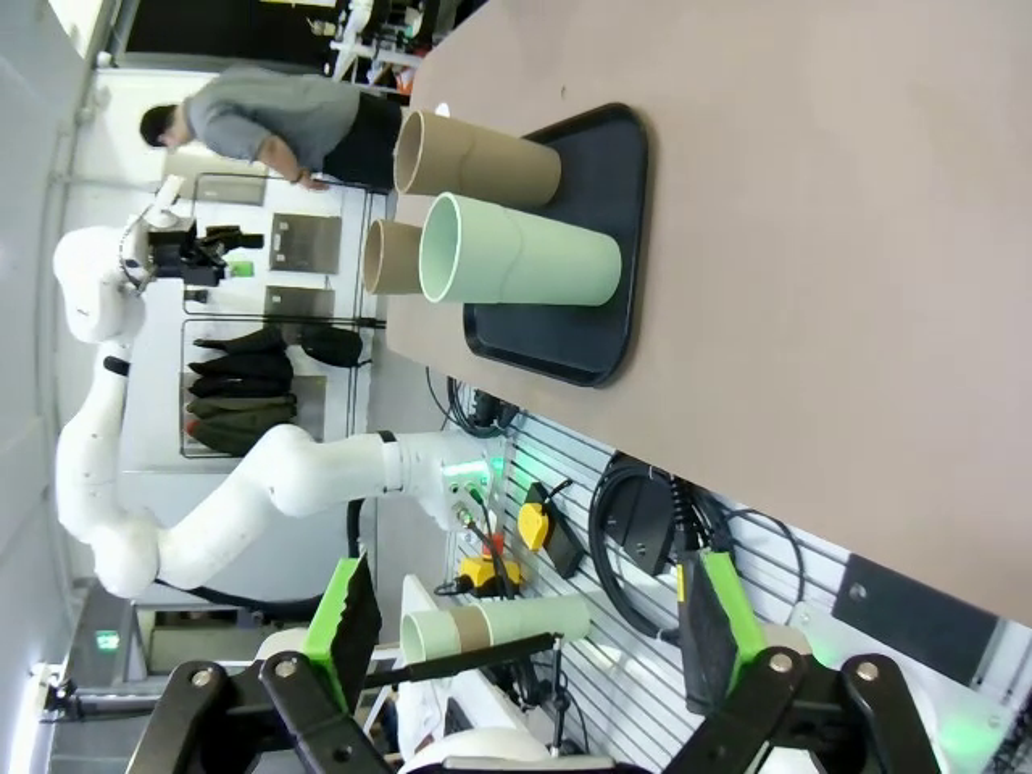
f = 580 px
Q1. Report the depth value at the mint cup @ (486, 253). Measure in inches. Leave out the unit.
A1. 16.6

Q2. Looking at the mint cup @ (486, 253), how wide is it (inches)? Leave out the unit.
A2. 2.9

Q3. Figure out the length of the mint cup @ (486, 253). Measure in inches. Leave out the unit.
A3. 6.8

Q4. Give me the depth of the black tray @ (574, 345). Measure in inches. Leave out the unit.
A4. 22.0

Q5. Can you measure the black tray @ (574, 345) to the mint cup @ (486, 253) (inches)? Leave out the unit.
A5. 6.6

